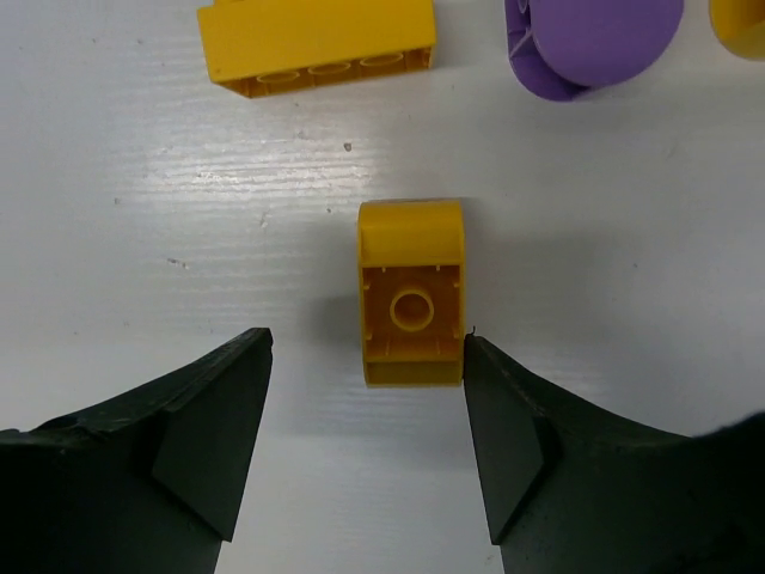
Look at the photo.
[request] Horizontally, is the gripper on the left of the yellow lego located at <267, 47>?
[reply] No
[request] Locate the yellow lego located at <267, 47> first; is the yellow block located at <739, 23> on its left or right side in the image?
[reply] right
